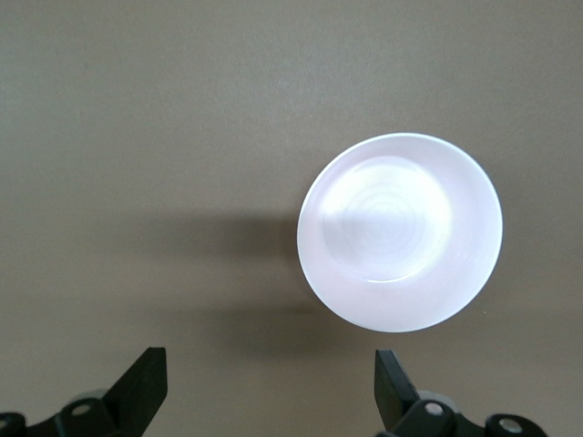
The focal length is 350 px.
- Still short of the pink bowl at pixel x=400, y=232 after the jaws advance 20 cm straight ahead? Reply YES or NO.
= NO
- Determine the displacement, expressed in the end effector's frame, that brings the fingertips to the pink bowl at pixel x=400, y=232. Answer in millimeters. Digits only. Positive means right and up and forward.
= (84, 48, 88)
